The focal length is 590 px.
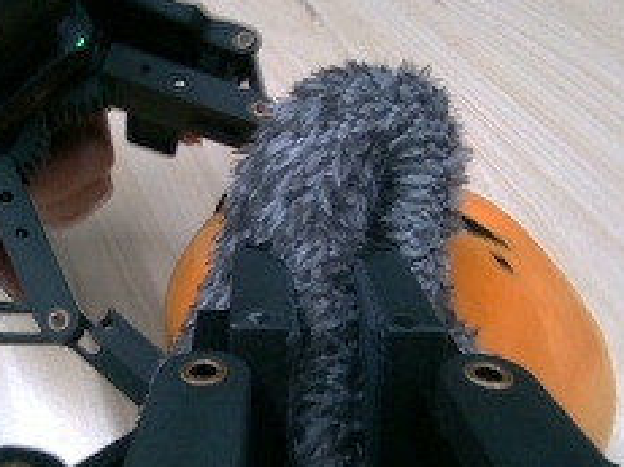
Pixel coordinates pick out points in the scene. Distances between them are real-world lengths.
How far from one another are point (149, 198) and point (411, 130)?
20.1 centimetres

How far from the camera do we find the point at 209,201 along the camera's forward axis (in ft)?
0.94

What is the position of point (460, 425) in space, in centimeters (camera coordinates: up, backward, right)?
(-2.0, -6.3, 1.5)

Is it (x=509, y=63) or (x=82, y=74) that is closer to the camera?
(x=82, y=74)

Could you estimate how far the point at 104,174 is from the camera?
0.20 metres

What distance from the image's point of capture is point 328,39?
37.5cm

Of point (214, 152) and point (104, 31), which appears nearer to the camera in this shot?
point (104, 31)

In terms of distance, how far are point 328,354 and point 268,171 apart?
0.106 feet

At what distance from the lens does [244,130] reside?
0.16 m

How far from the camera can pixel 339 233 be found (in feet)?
0.30

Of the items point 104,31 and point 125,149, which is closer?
point 104,31

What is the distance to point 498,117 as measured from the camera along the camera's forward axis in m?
0.33

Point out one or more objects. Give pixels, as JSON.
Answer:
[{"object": "toy", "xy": [525, 303]}]

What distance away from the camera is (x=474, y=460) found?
59mm

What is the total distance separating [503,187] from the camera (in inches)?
11.70

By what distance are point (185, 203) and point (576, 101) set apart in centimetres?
22.4

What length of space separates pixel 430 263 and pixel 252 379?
1.61 inches

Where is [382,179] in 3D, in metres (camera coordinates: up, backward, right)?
(0.009, -0.105, 0.012)
